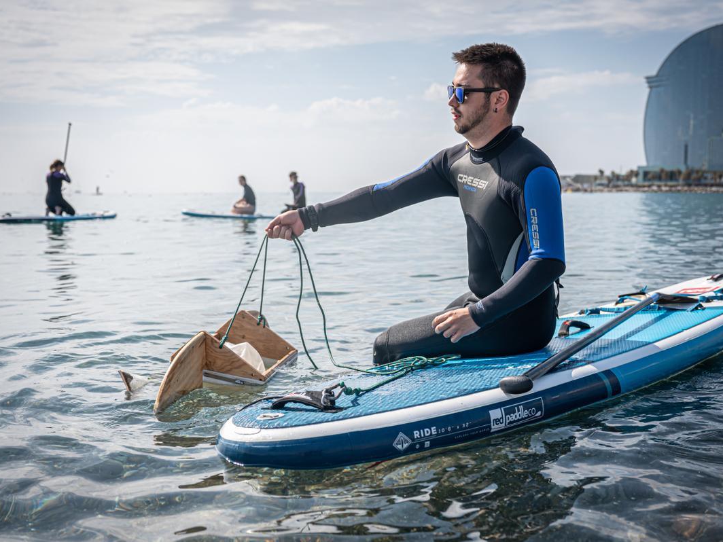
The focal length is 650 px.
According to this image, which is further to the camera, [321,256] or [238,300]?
[321,256]

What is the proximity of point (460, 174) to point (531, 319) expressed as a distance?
106cm

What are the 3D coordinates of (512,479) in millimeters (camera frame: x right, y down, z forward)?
(799, 1100, 3418)

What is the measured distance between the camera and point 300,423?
11.4 feet

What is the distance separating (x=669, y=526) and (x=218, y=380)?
3.20 m

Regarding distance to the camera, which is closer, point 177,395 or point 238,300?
point 177,395

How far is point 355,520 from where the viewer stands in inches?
118

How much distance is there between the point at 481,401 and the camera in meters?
3.74

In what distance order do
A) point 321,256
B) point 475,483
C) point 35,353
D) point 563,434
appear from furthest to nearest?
point 321,256 → point 35,353 → point 563,434 → point 475,483

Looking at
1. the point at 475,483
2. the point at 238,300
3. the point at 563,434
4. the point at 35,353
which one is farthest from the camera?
the point at 238,300

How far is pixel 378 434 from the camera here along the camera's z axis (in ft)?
11.4

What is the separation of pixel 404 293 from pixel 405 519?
23.6 ft

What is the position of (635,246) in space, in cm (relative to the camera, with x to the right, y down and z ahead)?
(745, -66, 1753)

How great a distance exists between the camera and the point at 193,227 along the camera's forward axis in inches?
1012

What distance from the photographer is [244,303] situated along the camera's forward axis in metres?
9.42

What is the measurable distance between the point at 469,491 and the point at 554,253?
1379 mm

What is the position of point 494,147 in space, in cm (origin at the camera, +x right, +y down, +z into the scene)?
(83, -77, 407)

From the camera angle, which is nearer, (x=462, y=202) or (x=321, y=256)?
(x=462, y=202)

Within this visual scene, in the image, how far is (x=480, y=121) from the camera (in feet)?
13.2

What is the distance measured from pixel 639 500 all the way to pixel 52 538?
9.11 feet

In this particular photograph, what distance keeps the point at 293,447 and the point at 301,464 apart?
0.36 feet

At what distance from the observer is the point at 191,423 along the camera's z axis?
4345mm

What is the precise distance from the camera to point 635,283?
10700 mm
